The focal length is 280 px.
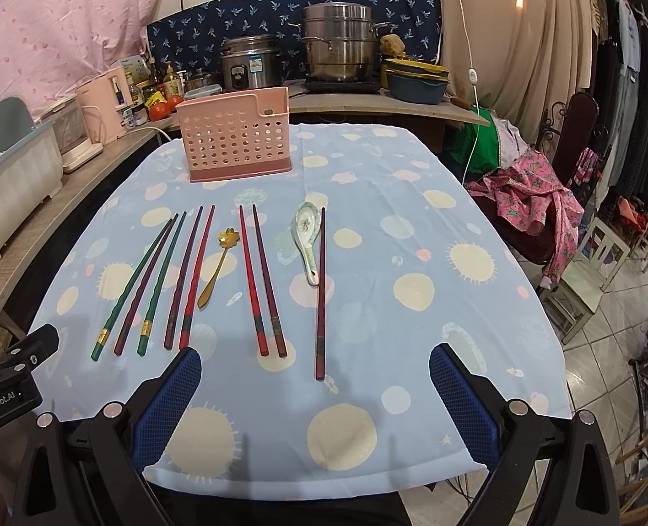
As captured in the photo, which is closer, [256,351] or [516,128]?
[256,351]

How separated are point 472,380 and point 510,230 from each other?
3.201 ft

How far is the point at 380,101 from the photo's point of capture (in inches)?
32.38

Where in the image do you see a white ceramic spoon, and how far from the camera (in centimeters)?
(307, 238), 34.3 centimeters

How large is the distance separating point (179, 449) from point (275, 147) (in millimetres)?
442

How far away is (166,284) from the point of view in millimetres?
290

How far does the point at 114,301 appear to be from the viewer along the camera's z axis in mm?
270

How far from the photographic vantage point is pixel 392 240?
33.9 cm

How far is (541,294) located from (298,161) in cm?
120.0

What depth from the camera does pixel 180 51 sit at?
1.005 meters

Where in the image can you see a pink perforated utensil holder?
(234, 139)

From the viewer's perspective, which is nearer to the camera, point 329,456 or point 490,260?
point 329,456

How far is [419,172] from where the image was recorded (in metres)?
0.472

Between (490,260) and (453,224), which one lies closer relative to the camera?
(490,260)

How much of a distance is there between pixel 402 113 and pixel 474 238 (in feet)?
2.184

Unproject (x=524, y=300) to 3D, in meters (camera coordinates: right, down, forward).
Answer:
(0.236, 0.043, 0.271)

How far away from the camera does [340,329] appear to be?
0.253 meters

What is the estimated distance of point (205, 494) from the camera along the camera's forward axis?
147 millimetres

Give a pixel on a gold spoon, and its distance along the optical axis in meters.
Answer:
(228, 238), 0.334 meters

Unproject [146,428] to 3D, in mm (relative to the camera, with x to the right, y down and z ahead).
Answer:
(-52, 48, 60)
